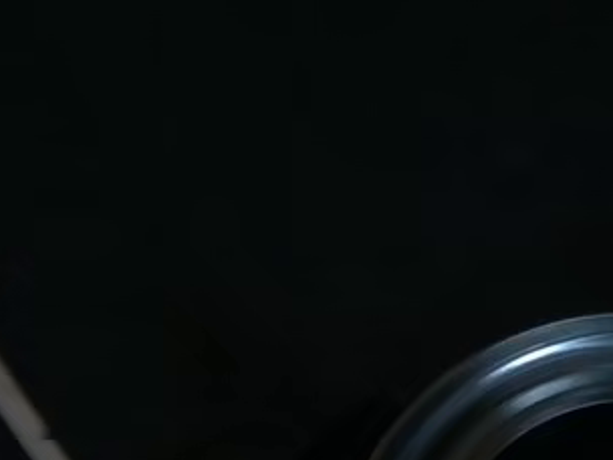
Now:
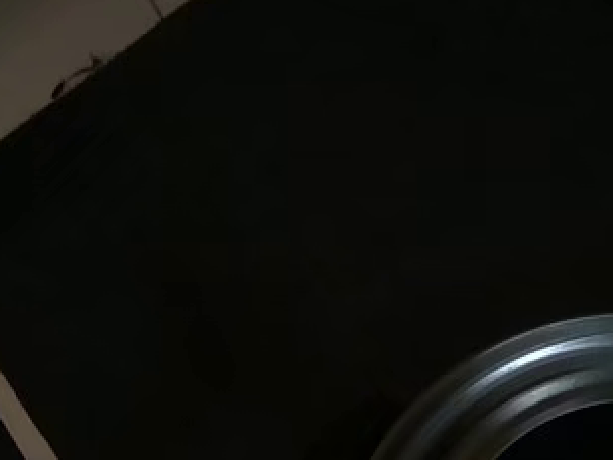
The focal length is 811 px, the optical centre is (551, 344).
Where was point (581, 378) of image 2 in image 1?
moved
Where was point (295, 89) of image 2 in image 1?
out of view
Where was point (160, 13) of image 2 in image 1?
out of view
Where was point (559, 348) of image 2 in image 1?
moved
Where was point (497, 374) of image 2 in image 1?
moved
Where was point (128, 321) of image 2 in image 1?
out of view
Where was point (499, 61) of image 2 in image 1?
out of view
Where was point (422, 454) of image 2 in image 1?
on the gripper
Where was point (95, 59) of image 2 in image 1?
out of view
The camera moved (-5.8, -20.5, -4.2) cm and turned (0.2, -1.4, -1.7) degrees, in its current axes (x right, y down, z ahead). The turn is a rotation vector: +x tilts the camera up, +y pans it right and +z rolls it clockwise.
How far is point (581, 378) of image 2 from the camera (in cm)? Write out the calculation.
Same point in image 1: it moved, so can't triangulate
Estimated depth ≈ 7.9 cm
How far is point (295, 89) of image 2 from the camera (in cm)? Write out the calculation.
Same point in image 1: out of view, so can't triangulate
Estimated depth ≈ 60.3 cm
